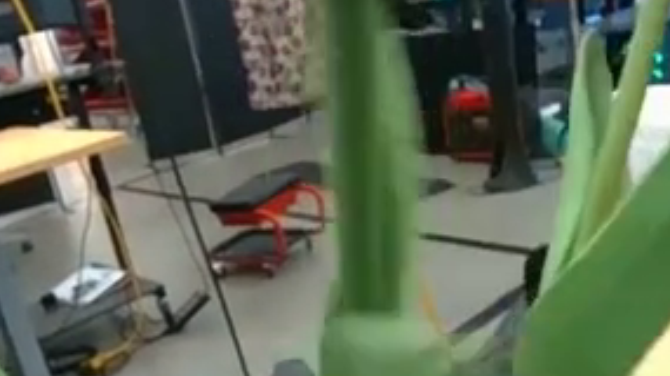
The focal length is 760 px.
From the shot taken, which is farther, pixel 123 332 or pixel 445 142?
pixel 445 142

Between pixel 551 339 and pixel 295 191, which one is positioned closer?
pixel 551 339

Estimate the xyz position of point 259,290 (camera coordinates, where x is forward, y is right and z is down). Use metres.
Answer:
(3.041, -0.304, 0.414)

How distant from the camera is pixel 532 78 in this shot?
396.5 centimetres

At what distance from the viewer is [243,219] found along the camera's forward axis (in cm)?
322.3

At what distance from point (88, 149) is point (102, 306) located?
1170 millimetres

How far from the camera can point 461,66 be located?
4405 mm

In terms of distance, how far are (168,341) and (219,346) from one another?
0.239m

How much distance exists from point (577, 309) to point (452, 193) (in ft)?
12.316

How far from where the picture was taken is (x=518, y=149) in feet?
12.536

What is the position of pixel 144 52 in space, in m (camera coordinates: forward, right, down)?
(5.191, -1.276, -0.892)

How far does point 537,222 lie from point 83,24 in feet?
6.351

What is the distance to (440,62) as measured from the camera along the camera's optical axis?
4.479 m

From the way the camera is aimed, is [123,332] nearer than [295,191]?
Yes

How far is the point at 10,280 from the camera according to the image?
196.2cm

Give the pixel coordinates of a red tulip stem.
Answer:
[363, 200]

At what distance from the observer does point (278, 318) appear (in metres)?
2.746

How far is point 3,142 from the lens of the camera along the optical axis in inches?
80.87
